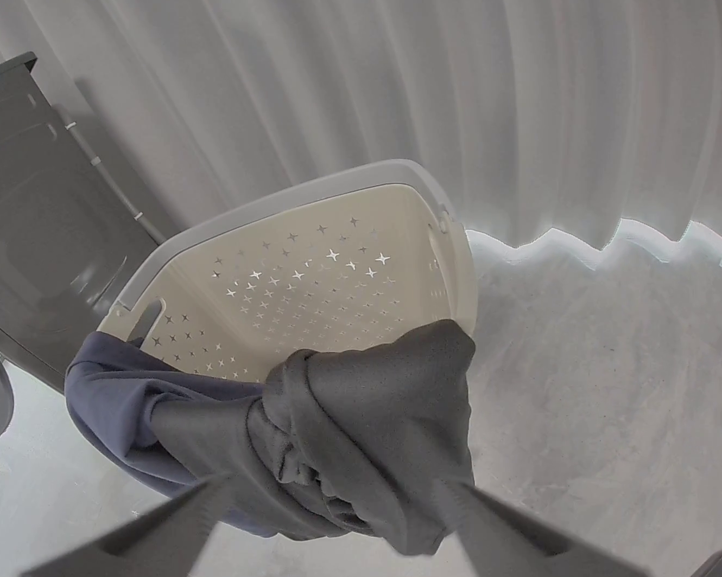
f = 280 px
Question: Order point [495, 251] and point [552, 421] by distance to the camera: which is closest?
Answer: point [552, 421]

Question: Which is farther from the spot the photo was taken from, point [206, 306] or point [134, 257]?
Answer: point [134, 257]

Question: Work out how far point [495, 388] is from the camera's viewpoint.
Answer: 43.1 cm

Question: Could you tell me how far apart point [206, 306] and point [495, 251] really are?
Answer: 64.4 cm

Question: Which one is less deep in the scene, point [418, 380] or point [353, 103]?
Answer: point [418, 380]

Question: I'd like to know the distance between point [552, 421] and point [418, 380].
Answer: 39.5 cm

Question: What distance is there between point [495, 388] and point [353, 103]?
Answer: 56.6 cm

